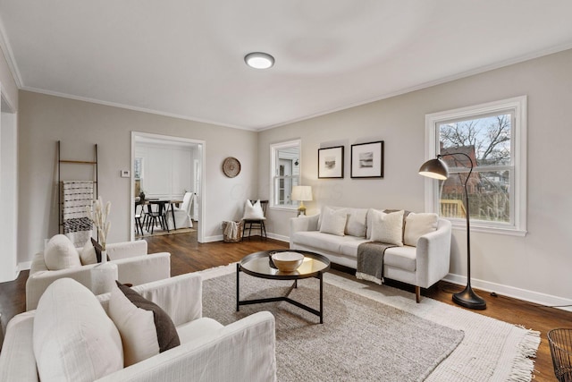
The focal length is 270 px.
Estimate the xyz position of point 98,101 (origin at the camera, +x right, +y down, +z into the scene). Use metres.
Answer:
(-2.98, -1.42, 4.34)

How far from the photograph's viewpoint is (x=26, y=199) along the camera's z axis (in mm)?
3826

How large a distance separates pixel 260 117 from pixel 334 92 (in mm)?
1854

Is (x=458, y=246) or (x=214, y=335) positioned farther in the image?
(x=458, y=246)

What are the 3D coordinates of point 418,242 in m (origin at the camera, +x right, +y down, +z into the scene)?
(1.34, 0.52, 2.75)

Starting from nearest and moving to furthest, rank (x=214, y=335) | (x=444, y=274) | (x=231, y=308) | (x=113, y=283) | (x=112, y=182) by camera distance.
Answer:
(x=214, y=335), (x=113, y=283), (x=231, y=308), (x=444, y=274), (x=112, y=182)

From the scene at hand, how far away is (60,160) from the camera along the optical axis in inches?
159

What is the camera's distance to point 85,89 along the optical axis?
3826 millimetres

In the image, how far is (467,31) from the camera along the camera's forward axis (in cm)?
237

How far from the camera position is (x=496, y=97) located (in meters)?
3.01

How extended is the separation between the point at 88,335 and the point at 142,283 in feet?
5.26

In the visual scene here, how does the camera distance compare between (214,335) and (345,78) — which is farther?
(345,78)

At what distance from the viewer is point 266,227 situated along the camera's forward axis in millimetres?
6238

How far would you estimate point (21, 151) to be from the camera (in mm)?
3760

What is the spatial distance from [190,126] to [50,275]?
13.0 ft

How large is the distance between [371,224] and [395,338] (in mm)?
1827

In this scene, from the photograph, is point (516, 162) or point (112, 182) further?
point (112, 182)

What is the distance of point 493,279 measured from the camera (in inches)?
120

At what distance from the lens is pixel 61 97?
13.3 feet

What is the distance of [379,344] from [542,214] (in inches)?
87.0

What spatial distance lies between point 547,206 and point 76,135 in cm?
608

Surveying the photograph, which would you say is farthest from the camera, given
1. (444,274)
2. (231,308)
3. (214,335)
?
(444,274)

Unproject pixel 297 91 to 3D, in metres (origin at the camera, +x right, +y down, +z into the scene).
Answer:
(0.16, -1.41, 3.88)
